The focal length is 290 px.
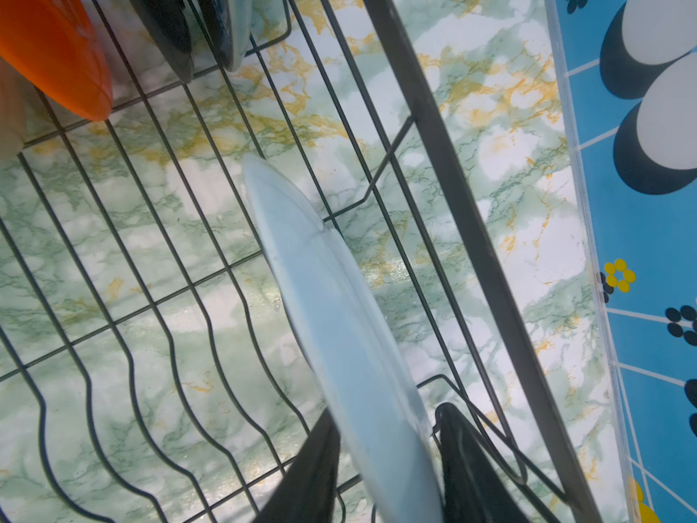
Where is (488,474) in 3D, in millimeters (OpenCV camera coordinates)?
(32, 44, 63)

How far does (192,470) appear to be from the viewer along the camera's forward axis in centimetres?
23.0

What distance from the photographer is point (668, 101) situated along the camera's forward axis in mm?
208

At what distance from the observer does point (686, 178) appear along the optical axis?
8.06 inches

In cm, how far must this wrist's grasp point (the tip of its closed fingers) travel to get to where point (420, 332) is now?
15.4

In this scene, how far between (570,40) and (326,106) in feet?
0.90

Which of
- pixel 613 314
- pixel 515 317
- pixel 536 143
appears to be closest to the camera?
pixel 515 317

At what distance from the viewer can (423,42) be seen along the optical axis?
0.24 metres

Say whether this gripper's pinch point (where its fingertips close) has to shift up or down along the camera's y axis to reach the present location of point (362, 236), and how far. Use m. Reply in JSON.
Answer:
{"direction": "up", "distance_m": 0.069}

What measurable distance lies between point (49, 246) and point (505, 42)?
38.2 cm

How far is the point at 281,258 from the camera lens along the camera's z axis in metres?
0.07

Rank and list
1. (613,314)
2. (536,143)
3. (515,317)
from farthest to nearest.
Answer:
(613,314), (536,143), (515,317)

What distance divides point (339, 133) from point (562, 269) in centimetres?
22.9

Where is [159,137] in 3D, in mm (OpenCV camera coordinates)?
(-133, -83, 224)

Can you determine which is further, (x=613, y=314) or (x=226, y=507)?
(x=613, y=314)

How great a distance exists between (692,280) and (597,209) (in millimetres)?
97

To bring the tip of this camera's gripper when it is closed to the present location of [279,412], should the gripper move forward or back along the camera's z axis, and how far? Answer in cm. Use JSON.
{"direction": "forward", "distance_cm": 13.8}

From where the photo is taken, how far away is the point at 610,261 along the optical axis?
10.79 inches

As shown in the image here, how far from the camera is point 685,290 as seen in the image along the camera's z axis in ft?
0.72

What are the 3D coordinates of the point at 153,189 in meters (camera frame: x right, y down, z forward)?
(-0.137, -0.048, 0.225)

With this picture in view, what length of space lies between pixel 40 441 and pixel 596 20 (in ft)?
1.82

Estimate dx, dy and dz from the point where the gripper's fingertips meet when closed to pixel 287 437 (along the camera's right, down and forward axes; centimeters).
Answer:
(-5.7, 7.7, 13.8)

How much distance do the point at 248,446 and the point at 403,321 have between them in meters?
0.15

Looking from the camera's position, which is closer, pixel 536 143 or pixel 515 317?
pixel 515 317

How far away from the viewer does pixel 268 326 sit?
0.757 ft

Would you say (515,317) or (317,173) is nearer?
(515,317)

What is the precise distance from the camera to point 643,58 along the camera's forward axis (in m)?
0.22
